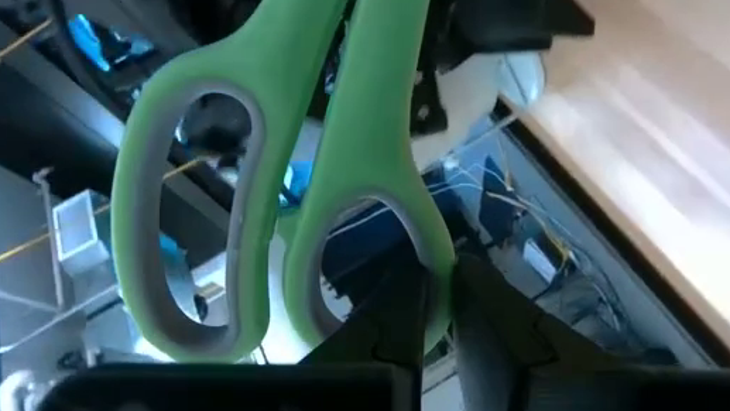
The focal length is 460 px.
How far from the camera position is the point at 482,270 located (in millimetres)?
91

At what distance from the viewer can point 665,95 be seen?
0.980ft

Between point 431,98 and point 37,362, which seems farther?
point 37,362

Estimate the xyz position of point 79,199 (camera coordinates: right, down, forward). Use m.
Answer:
(-1.964, -0.041, 3.274)

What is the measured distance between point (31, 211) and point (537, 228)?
356.8 centimetres

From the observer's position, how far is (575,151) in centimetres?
45.9

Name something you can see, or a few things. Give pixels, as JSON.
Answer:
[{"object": "scissors", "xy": [267, 119]}]

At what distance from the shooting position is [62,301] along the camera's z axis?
309.3 cm

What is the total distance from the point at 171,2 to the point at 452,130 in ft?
0.908

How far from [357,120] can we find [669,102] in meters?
0.296

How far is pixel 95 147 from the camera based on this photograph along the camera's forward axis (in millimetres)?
3531

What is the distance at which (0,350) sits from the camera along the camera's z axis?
2683 mm

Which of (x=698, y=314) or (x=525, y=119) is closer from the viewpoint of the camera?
(x=698, y=314)

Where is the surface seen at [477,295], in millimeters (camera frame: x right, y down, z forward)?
(20, 16, 78)

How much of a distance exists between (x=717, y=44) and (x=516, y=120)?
0.296 m

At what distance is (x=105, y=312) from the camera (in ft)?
10.589

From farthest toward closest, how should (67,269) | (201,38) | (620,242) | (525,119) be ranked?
(67,269)
(525,119)
(620,242)
(201,38)

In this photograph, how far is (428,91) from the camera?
0.251 m
